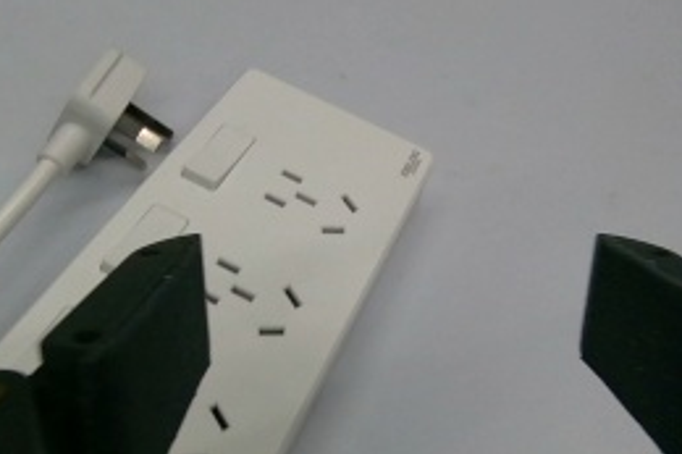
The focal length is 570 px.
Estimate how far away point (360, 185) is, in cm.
21.3
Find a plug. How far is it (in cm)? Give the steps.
Location: (103, 119)
Edge pixels: (71, 94), (143, 155)
Span in the image = sqrt((143 - 71)^2 + (155 - 94)^2) = 94 px
True span ≈ 3.4 cm
Depth = focal length * true span / span in the image = 570 * 3.4 / 94 = 20.6 cm
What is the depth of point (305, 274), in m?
0.19
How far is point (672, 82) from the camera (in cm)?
32.8
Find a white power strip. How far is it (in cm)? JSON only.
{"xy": [287, 179], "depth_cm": 20.8}
